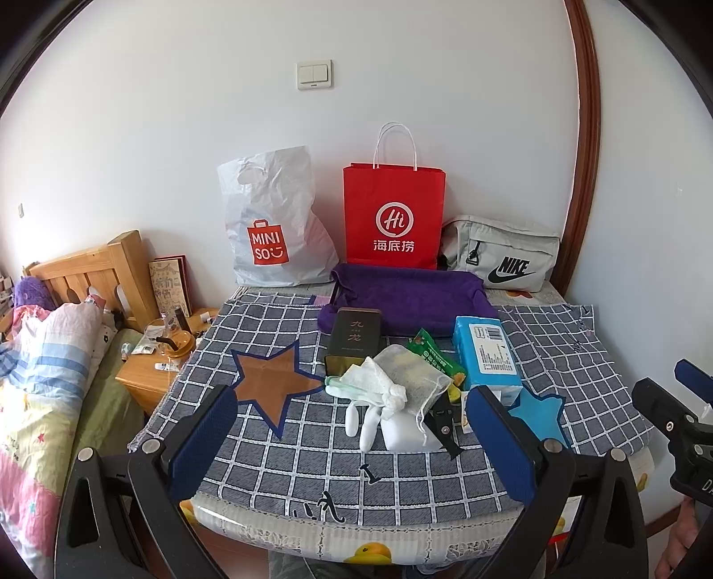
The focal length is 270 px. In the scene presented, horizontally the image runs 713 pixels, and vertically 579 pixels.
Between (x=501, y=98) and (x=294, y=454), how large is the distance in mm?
906

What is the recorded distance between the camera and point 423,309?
1.875ft

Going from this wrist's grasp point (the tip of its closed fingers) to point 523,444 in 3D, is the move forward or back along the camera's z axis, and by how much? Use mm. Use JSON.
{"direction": "back", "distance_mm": 66}

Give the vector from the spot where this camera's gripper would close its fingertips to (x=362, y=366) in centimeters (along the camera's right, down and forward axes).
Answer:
(1.5, 4.1, 22.8)

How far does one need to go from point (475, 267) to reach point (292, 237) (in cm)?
43.8

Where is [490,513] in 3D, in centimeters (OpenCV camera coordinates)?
(17.1, 25.1, 23.4)

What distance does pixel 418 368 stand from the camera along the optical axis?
1.189 ft

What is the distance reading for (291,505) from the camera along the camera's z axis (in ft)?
0.839

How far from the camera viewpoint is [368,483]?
0.285 metres

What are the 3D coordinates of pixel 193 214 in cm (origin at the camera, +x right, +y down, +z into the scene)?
(-48.8, -29.3, 70.6)

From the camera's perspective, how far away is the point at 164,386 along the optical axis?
587mm

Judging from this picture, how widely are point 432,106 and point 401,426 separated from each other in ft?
2.301

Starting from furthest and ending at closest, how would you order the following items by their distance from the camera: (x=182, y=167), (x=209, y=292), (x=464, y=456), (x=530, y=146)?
1. (x=209, y=292)
2. (x=182, y=167)
3. (x=530, y=146)
4. (x=464, y=456)

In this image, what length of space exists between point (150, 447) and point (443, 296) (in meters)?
0.619

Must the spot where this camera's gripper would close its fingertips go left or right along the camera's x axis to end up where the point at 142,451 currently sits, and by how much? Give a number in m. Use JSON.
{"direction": "left", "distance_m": 0.065}

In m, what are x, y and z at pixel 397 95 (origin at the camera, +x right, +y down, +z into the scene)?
(0.112, -0.526, 0.517)

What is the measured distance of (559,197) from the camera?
0.621 meters

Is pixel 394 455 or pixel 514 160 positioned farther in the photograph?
pixel 514 160

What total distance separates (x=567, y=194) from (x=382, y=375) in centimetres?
83.1

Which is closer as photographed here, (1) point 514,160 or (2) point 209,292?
(1) point 514,160

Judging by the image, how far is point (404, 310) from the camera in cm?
56.7

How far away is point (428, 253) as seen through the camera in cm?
63.4

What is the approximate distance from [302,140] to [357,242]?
307 mm

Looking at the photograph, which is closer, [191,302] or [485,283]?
[485,283]

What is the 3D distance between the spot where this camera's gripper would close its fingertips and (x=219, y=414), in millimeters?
65

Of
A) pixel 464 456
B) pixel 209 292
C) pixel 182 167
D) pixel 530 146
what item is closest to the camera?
pixel 464 456

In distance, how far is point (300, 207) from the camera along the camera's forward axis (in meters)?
0.518
